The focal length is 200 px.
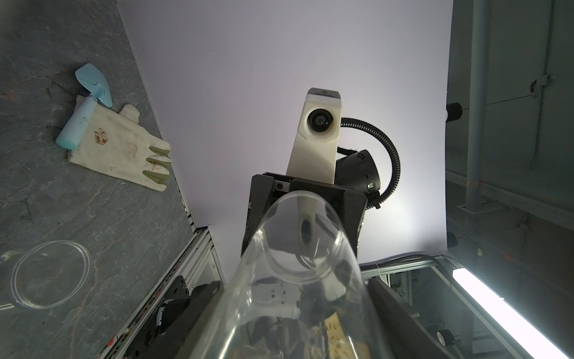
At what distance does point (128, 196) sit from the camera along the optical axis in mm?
448

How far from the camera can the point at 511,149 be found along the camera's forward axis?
6.903 feet

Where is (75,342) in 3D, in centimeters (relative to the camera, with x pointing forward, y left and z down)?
(30.8, 32.8, 23.7)

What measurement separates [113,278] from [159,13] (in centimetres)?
65.0

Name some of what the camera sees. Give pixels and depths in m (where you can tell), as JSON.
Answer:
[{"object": "jar", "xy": [295, 273]}, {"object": "glove", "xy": [121, 149], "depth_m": 0.442}]

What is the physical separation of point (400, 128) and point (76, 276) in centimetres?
85.6

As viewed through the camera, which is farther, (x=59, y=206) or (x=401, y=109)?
(x=401, y=109)

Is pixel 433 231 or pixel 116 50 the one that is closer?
pixel 116 50

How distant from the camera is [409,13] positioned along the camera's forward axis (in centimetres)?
59.0

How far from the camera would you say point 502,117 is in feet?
6.948

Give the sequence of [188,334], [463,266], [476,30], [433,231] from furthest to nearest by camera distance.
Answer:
[476,30] → [433,231] → [463,266] → [188,334]

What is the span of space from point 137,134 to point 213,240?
1.490 ft

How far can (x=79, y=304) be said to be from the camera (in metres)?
0.322

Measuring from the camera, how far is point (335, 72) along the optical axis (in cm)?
63.2

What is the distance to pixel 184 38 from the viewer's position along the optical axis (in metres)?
0.596

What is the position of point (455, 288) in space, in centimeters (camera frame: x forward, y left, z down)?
(66.7, -55.0, 34.7)

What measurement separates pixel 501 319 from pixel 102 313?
35.79 inches

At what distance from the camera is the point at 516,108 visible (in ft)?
6.633
